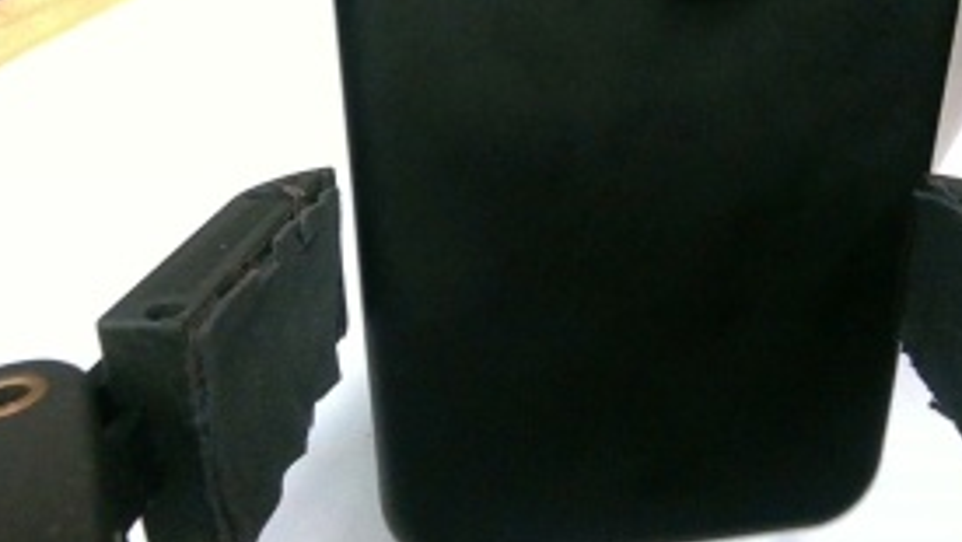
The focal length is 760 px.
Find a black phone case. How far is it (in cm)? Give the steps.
Pixel: (648, 26)
Endpoints: (355, 169), (925, 169)
Size in the image = 925 - 355 = 570 px
True size ≈ 6.6 cm
Distance from the camera = focal length · true size / size in the image = 760 · 6.6 / 570 = 8.8 cm
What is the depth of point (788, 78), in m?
0.09
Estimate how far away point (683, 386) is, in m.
0.10
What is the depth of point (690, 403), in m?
0.10
